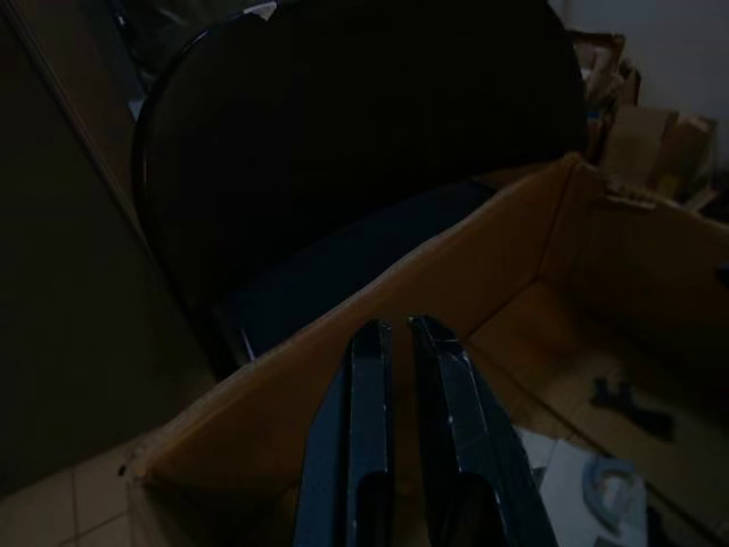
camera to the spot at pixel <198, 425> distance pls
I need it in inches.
10.8
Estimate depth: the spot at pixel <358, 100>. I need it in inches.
14.2
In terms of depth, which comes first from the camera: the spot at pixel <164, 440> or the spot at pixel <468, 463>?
spot at pixel <468, 463>
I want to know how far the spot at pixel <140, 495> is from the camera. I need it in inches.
9.9
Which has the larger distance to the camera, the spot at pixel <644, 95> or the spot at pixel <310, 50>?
spot at pixel <644, 95>
